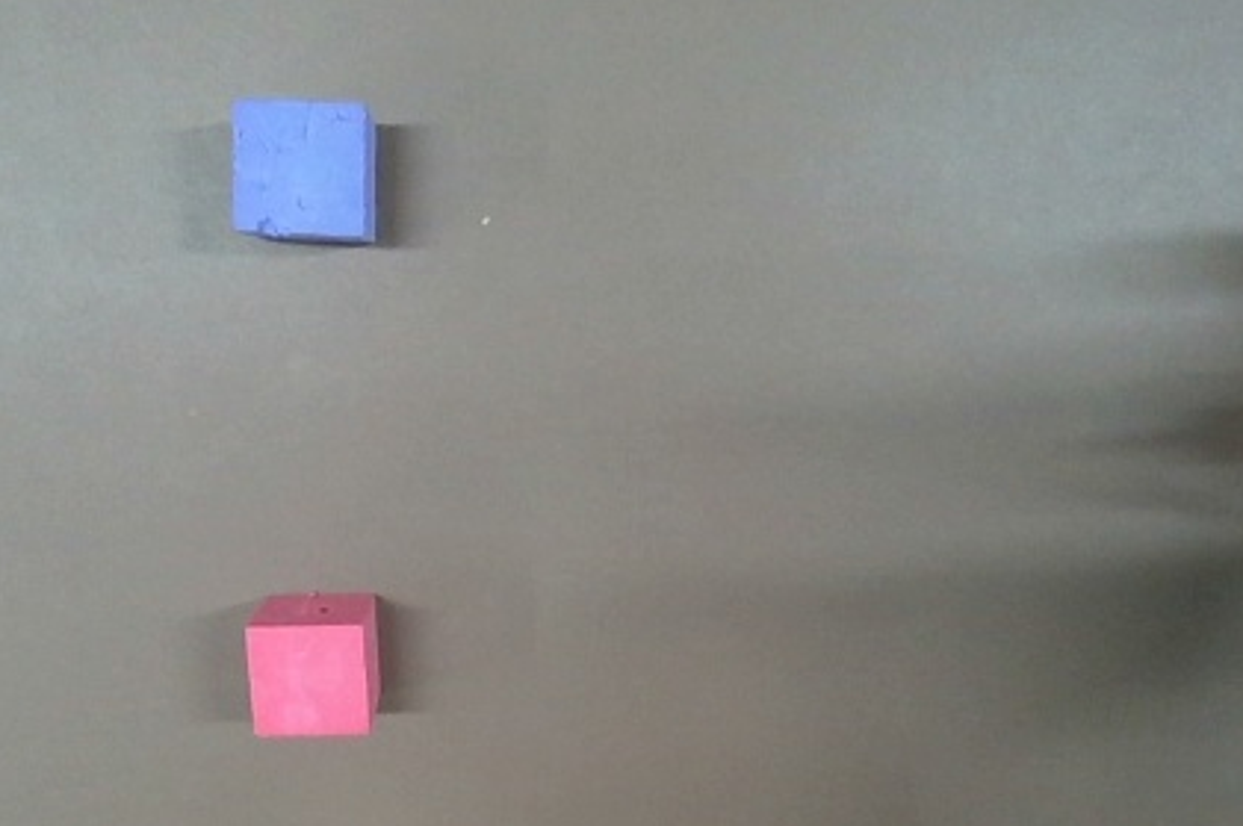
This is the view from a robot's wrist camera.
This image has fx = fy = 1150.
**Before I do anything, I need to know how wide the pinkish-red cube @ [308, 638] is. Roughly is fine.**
~65mm

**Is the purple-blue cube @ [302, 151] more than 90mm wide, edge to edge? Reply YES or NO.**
NO

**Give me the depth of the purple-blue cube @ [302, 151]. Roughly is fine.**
~523mm

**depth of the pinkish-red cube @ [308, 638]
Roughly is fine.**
~577mm

